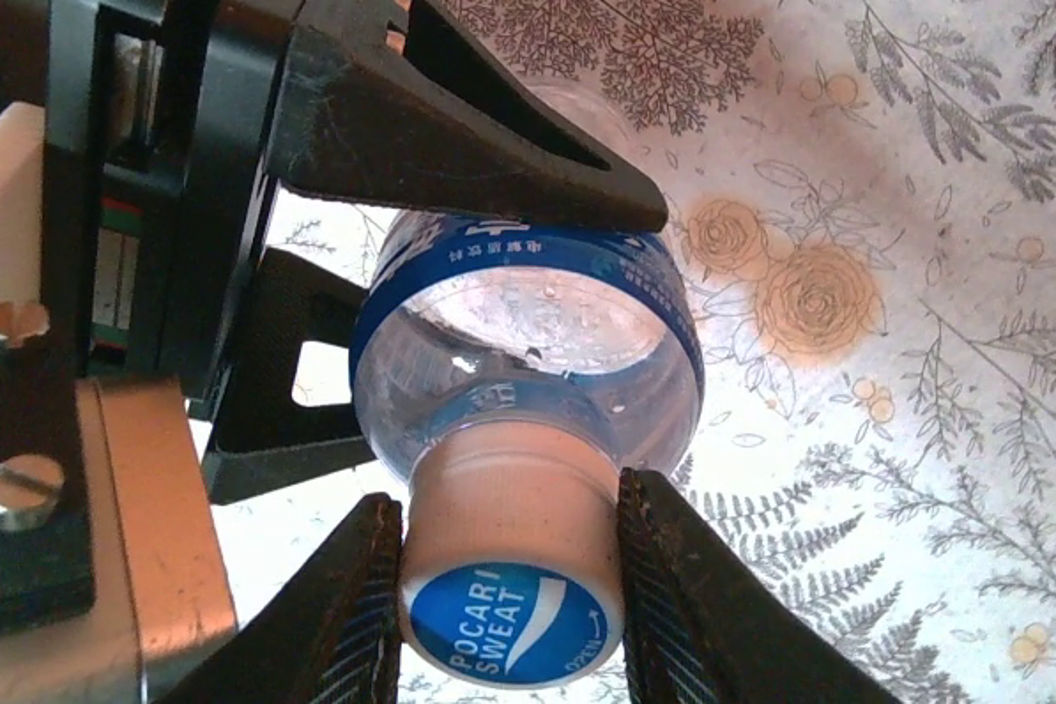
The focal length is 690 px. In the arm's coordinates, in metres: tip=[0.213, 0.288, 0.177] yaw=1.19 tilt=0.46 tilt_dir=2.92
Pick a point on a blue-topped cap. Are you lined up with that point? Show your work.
Blue-topped cap: pixel (508, 625)
Where the gripper would land: (507, 516)
Offset right in the image ≈ 0.001 m
Offset up in the image ≈ -0.013 m
Image right, in the arm's axes = (cos(yaw), sin(yaw)) = (cos(1.19), sin(1.19)) = (0.372, 0.928)
Image up, in the arm's axes = (-sin(yaw), cos(yaw)) = (-0.928, 0.372)
Move = offset right * image right + offset up * image up = 0.001 * (0.372, 0.928) + (-0.013) * (-0.928, 0.372) = (0.012, -0.004) m
New position = tip + move = (0.213, 0.288) + (0.012, -0.004) = (0.225, 0.284) m
Length of the move = sqrt(0.012^2 + (-0.004)^2) = 0.013 m
Lined up (within 0.02 m)? 0.013 < 0.02, so yes
